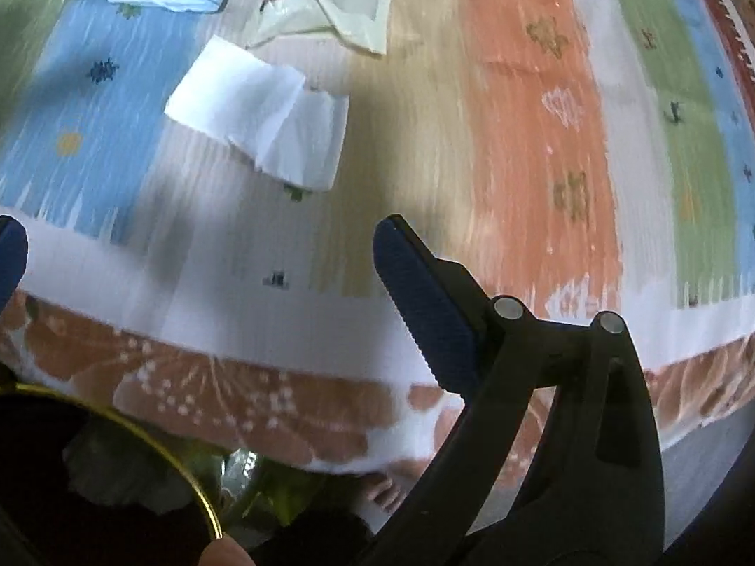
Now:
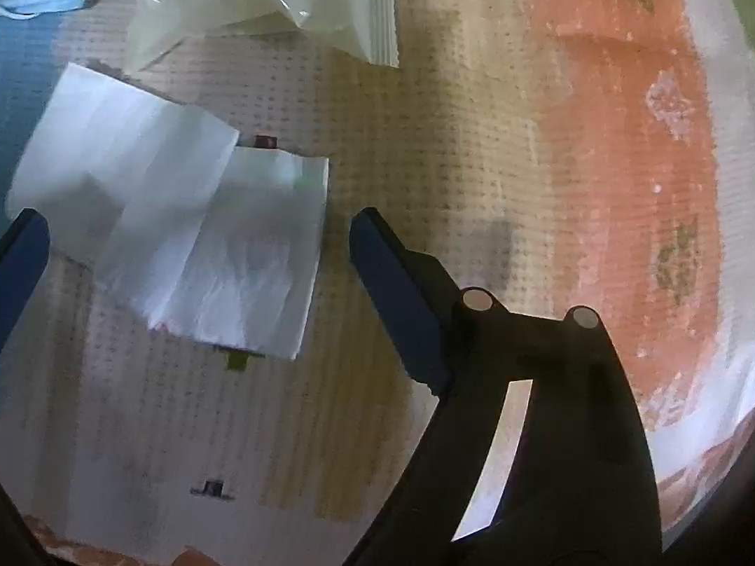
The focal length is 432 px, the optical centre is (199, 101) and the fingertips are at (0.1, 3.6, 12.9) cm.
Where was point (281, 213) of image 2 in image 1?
[324, 120]
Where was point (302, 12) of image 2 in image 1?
[344, 27]
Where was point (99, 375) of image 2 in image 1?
[212, 204]
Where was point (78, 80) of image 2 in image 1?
[219, 46]
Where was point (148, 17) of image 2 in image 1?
[262, 20]
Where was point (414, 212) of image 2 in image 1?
[391, 128]
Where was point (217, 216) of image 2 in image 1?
[292, 117]
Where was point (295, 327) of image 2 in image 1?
[330, 175]
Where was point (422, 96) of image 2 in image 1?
[398, 76]
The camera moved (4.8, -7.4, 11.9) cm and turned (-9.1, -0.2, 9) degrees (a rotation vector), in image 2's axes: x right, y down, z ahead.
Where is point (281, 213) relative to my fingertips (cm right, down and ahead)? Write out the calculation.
Same point in image 1: (324, 120)
Lens distortion: small
Corrected for the turn = (324, 120) rotated by (9.1, 0.2, -9) degrees = (323, 31)
Shift in y = 31 - 213 = -182 px
Pixels from centre = 31 - 101 = -70 px
Depth = (focal length * move down - pixels from centre * move ahead) / shift = (432 * (-7.4) - (-70) * 11.9) / (-182) = (-3196.8 - (-833)) / (-182) = -2363.8 / (-182) = 13.0 cm
Right of the camera ≈ 2.6 cm
Down from the camera ≈ 3.5 cm
From the fingertips = (right, down, depth) - fingertips = (2.6, 3.5, 13.0) - (0.1, 3.6, 12.9) = (2.5, -0.1, 0.1) cm
Between the fingers? maybe
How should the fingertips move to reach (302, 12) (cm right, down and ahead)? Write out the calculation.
Same point in image 1: (344, 27)
Lens distortion: too large to triangulate
Depth by eye ≈ 12.7 cm
Right of the camera ≈ 3.2 cm
Down from the camera ≈ -2.7 cm
From the fingertips = (right, down, depth) - fingertips = (3.2, -2.7, 12.7) - (0.1, 3.6, 12.9) = (3.1, -6.3, -0.2) cm
Between the fingers? no
